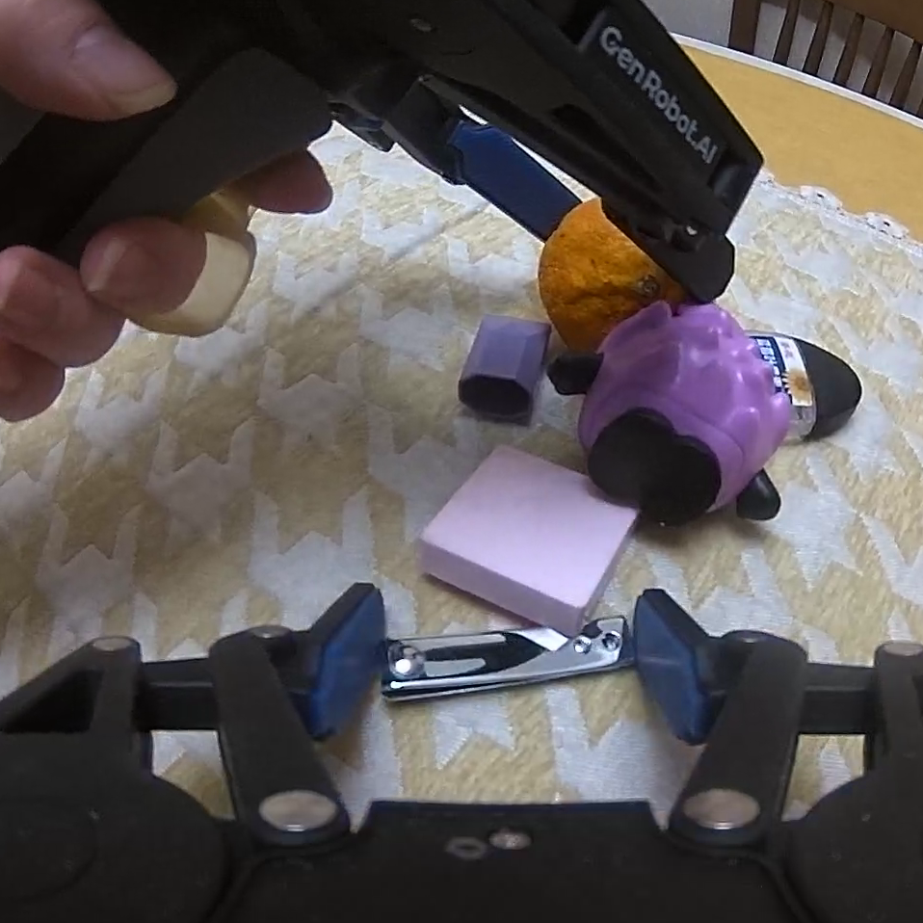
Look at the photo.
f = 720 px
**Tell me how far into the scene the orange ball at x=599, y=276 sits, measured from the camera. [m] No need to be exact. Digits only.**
0.19

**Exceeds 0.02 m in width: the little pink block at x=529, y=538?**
Yes.

